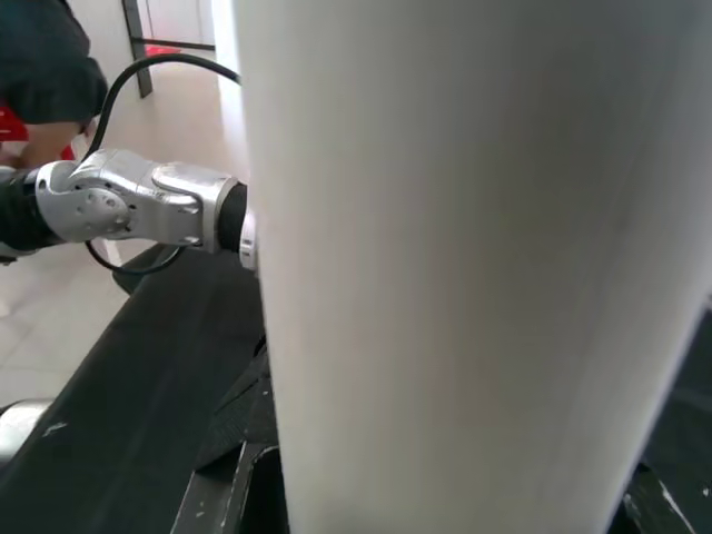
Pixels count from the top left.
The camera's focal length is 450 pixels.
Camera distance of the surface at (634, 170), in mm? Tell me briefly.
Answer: Along the camera's viewing axis, the surface at (634, 170) is 41 mm out.
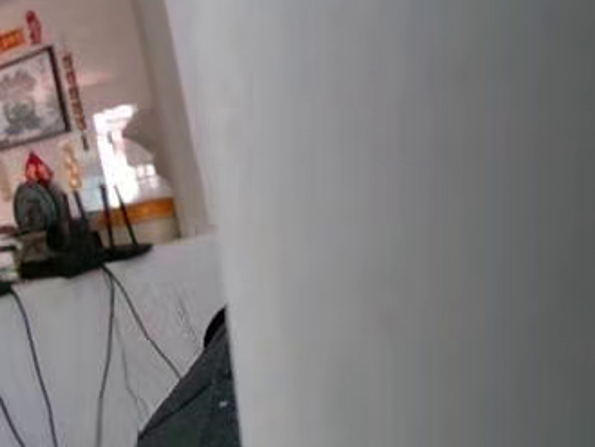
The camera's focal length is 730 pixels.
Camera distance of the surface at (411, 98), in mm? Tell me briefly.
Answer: Along the camera's viewing axis, the surface at (411, 98) is 45 mm out.
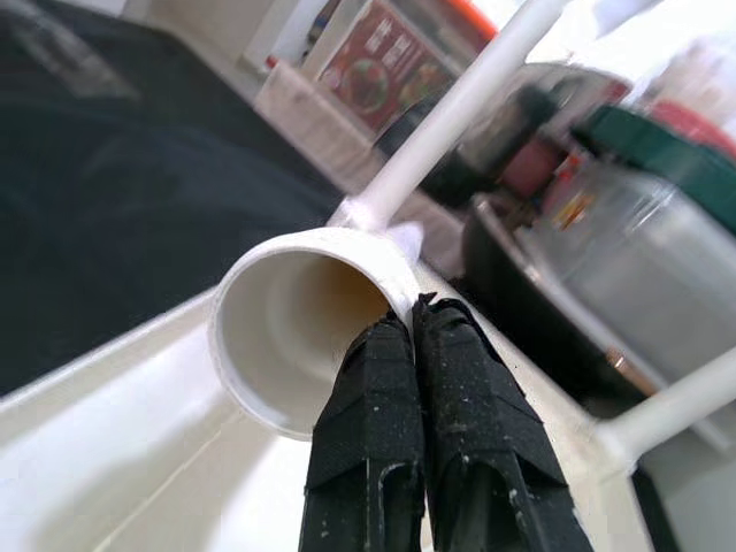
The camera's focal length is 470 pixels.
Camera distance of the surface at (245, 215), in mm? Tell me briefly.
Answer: Along the camera's viewing axis, the surface at (245, 215) is 391 mm out.
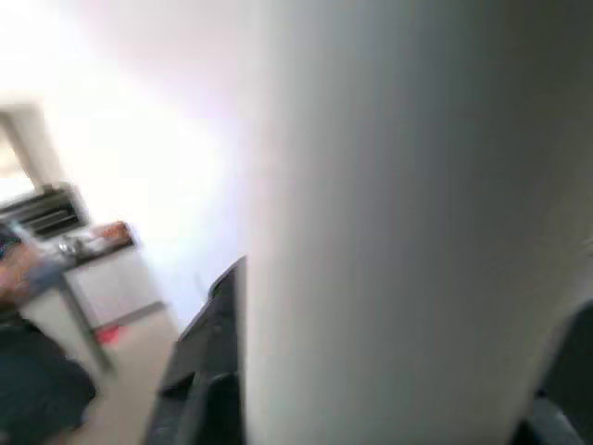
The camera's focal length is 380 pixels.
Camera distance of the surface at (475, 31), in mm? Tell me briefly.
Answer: Along the camera's viewing axis, the surface at (475, 31) is 40 mm out.
